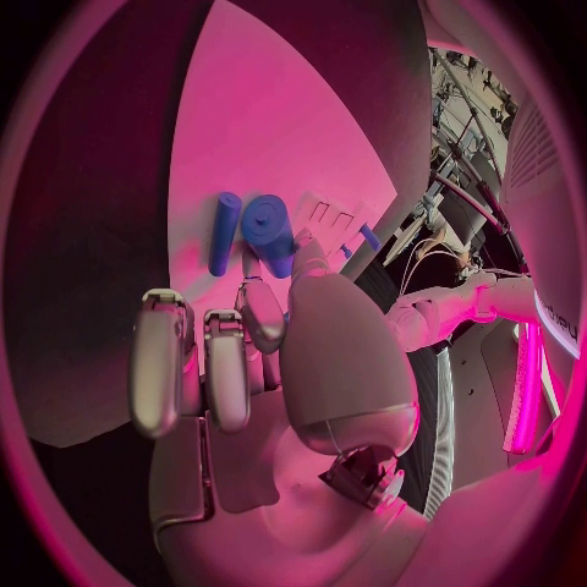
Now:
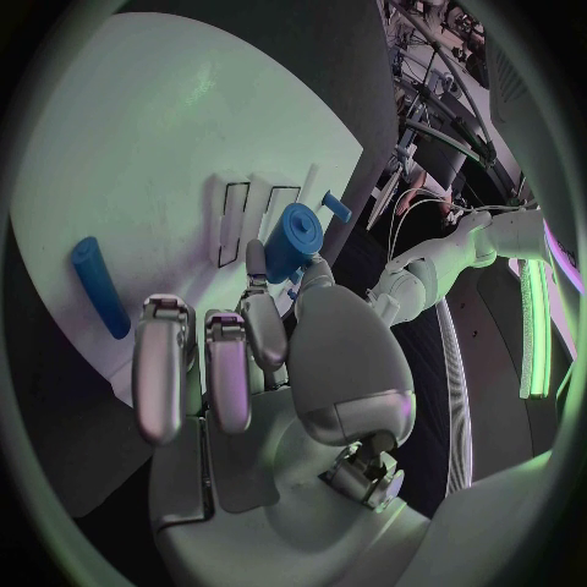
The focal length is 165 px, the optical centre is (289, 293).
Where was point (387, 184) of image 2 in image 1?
[409, 226]
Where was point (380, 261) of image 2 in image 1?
[391, 298]
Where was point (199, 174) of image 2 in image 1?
[304, 186]
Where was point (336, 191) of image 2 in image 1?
[371, 224]
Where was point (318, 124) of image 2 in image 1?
[372, 173]
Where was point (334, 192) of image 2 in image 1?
[369, 225]
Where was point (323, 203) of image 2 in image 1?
[360, 231]
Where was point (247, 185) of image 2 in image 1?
[328, 205]
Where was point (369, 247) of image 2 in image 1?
[383, 283]
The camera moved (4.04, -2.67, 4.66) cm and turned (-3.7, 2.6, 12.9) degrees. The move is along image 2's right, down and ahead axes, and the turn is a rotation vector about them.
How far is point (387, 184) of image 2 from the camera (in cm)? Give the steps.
Same point in image 1: (409, 226)
Lens distortion: too large to triangulate
Depth ≈ 119.7 cm
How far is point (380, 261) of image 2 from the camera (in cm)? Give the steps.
Same point in image 1: (391, 298)
Lens distortion: too large to triangulate
Depth ≈ 193.3 cm
